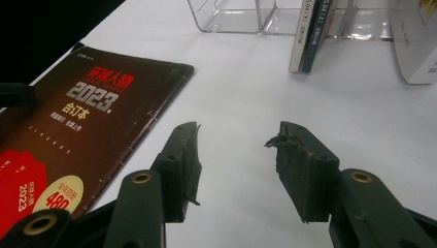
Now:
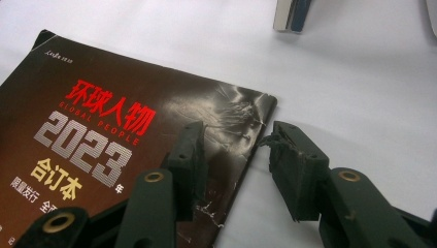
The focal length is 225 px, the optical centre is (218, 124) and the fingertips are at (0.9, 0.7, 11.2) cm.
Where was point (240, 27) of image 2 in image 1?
[263, 69]
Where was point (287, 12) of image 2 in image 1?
[299, 60]
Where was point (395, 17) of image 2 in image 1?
[376, 64]
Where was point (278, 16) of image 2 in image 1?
[293, 62]
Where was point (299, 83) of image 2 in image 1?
[308, 108]
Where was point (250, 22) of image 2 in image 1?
[271, 66]
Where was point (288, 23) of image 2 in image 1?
[299, 67]
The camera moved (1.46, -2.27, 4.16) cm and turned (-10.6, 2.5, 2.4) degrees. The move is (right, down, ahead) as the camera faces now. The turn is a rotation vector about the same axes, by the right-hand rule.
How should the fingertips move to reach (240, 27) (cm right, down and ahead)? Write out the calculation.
Match in image 1: (263, 69)
Lens distortion: small
Corrected for the turn = (263, 69) rotated by (10.6, -2.5, -2.4) degrees = (252, 21)
Parallax in x = 252 − 240 = 12 px
Pixels from centre = 252 − 218 = 34 px
Depth = (focal length × move right − pixels from centre × move ahead) ÷ parallax = (225 × 1.46 − 34 × 4.16) ÷ 12 = (328.5 − 141.44) ÷ 12 = 187.06 ÷ 12 = 15.6 cm
Right of the camera = (x − centre x) × depth ÷ focal length = (240 − 218) × 15.6 ÷ 225 = 1.5 cm
Down from the camera = (y − centre y) × depth ÷ focal length = (27 − 124) × 15.6 ÷ 225 = -6.7 cm
Offset = (right, down, depth) − fingertips = (1.5, -6.7, 15.6) − (0.9, 0.7, 11.2) = (0.6, -7.4, 4.4) cm
If I closed now, would that point be between the fingertips? no
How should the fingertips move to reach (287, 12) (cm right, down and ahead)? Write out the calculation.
Match in image 1: (299, 60)
Lens distortion: small
Corrected for the turn = (299, 60) rotated by (10.6, -2.5, -2.4) degrees = (290, 10)
Parallax in x = 290 − 287 = 3 px, too small to triangulate
Estimated depth ≈ 12.1 cm
Right of the camera = (x − centre x) × depth ÷ focal length = (287 − 218) × 12.1 ÷ 225 = 3.7 cm
Down from the camera = (y − centre y) × depth ÷ focal length = (12 − 124) × 12.1 ÷ 225 = -6.0 cm
Offset = (right, down, depth) − fingertips = (3.7, -6.0, 12.1) − (0.9, 0.7, 11.2) = (2.8, -6.7, 0.9) cm
If I closed now, would that point be between the fingertips? no
